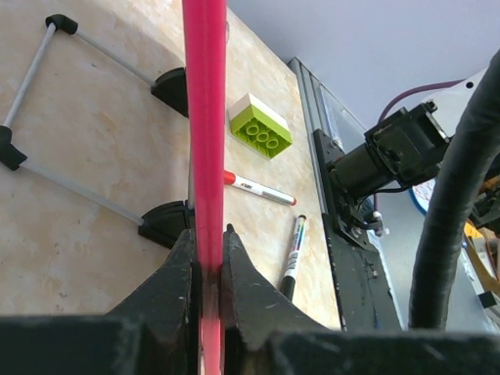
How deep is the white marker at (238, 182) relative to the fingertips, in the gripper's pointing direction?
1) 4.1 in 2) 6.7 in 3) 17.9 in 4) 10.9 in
2
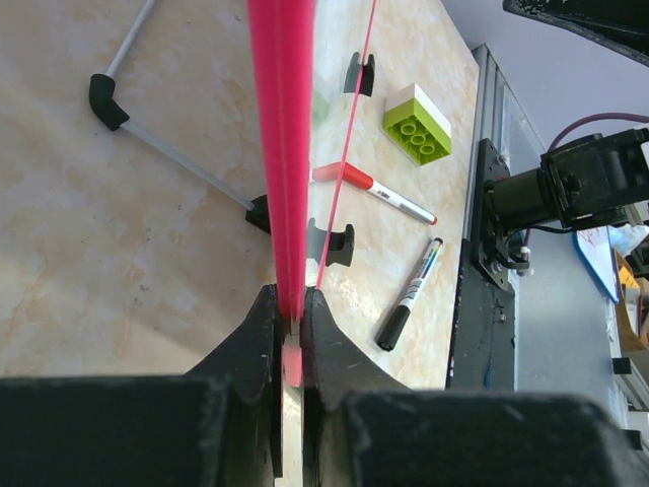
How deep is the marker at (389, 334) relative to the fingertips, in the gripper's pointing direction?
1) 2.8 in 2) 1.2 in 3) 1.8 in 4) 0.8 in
1
